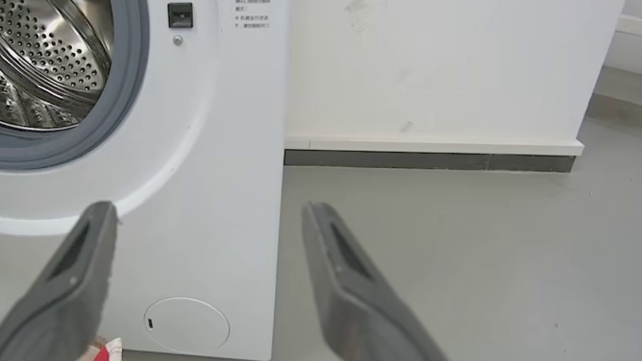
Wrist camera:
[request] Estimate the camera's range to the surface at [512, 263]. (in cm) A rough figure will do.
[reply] 94cm
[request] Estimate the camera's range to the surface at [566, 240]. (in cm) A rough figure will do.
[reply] 102cm
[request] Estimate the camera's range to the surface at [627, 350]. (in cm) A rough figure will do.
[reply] 80cm
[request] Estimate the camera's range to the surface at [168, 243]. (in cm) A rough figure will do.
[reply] 53cm
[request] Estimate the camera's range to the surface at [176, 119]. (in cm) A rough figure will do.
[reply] 47cm
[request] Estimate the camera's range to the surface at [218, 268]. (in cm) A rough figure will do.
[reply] 55cm
